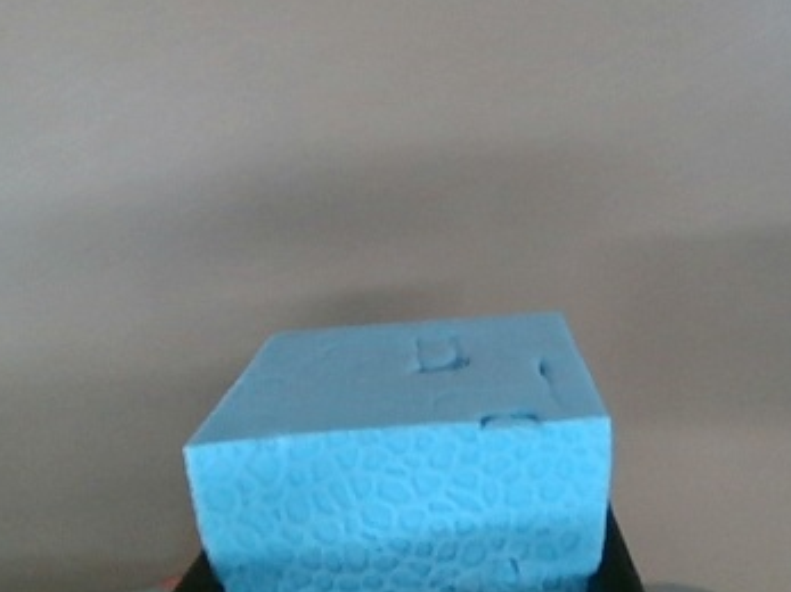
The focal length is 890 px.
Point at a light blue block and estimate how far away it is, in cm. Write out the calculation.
Position in the image: (400, 483)
Opposite edges: (204, 539), (603, 534)
Size in the image = sqrt((603 - 204)^2 + (539 - 534)^2) = 399 px
Physical size: about 5.7 cm
Depth = focal length * physical size / size in the image = 890 * 5.7 / 399 = 12.7 cm
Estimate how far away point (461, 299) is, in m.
0.289
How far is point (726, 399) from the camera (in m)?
0.280
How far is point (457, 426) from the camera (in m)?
0.122
